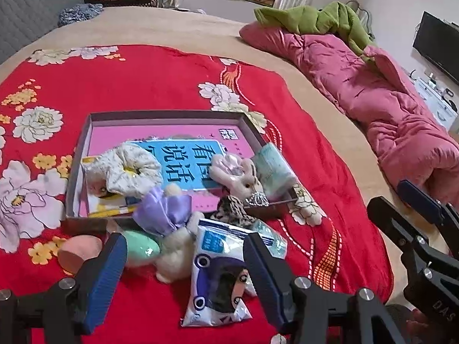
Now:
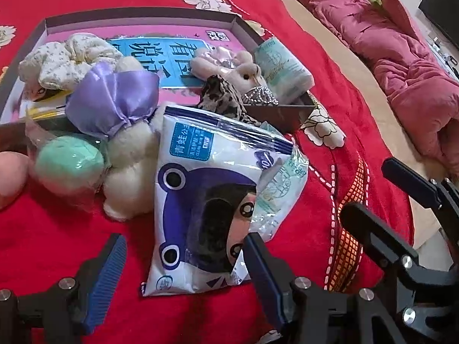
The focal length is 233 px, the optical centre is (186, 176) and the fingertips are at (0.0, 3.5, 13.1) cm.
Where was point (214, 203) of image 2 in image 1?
[225, 275]
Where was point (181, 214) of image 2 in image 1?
[206, 280]
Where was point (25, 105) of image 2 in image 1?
[93, 200]
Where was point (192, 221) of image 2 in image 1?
[212, 284]
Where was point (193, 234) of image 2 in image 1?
[212, 291]
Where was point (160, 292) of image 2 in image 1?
[192, 324]
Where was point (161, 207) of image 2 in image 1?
[196, 276]
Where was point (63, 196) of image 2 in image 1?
[131, 268]
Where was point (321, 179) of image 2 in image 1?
[302, 250]
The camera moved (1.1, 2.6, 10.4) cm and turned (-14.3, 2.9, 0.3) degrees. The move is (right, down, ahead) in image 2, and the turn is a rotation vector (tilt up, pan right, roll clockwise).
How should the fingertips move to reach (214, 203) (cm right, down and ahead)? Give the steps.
Match in image 1: (225, 275)
Lens distortion: small
With the camera's turn undone = (225, 275) rotated by (14.3, -2.9, -0.3) degrees = (211, 211)
Parallax in y = 211 - 203 = 8 px, too small to triangulate
Estimated depth ≈ 12.2 cm
Right of the camera = (x - centre x) × depth / focal length = (214 - 186) × 12.2 / 233 = 1.5 cm
Down from the camera = (y - centre y) × depth / focal length = (203 - 176) × 12.2 / 233 = 1.4 cm
Offset = (right, down, depth) - fingertips = (1.5, 1.4, 12.2) - (0.0, 3.5, 13.1) = (1.5, -2.1, -0.9) cm
Between the fingers? no
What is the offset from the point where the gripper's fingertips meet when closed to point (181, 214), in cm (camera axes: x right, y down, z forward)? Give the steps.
Match in image 1: (206, 280)
Lens distortion: too large to triangulate
Estimated depth ≈ 12.3 cm
Right of the camera = (x - centre x) × depth / focal length = (181 - 186) × 12.3 / 233 = -0.3 cm
Down from the camera = (y - centre y) × depth / focal length = (214 - 176) × 12.3 / 233 = 2.0 cm
Offset = (right, down, depth) - fingertips = (-0.3, 2.0, 12.3) - (0.0, 3.5, 13.1) = (-0.3, -1.5, -0.8) cm
Between the fingers? maybe
